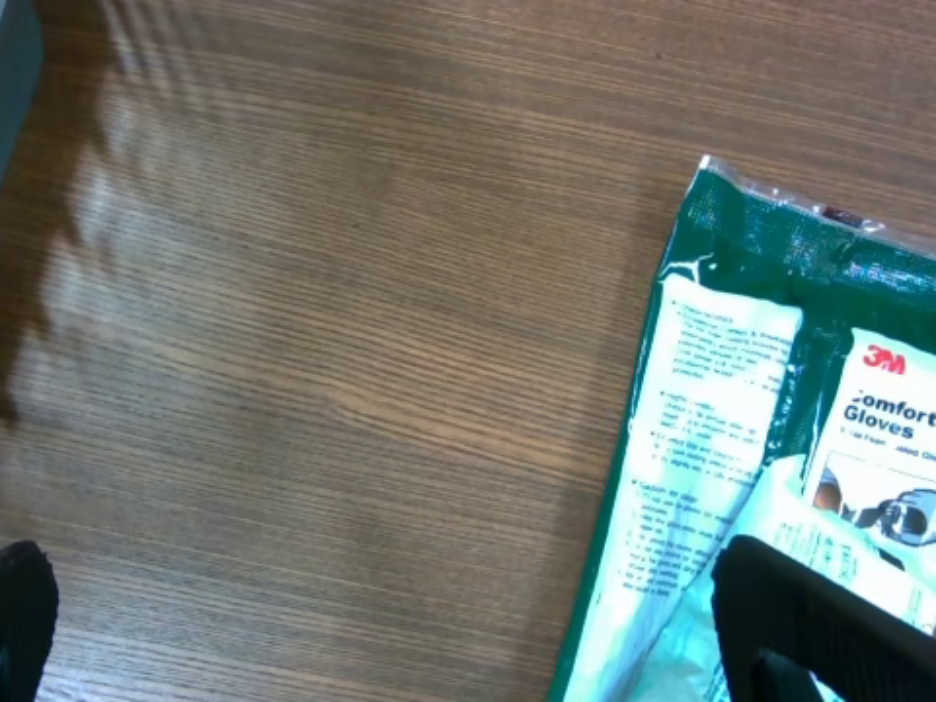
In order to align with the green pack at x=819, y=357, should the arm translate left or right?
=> The side of the gripper that the green pack at x=819, y=357 is on is the right.
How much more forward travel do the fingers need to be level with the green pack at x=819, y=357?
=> Moving straight along its axis, the tool tip reaches the level of the green pack at x=819, y=357 after 0.13 m.
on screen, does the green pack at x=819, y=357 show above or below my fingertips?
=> In the picture, the green pack at x=819, y=357 is above the fingertips.
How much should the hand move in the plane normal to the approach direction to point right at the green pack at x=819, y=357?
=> In the gripper frame, pointing the fingers straight at the green pack at x=819, y=357 calls for a shift of 0.16 m to the right and 0.03 m down.
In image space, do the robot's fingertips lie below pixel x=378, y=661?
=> No.
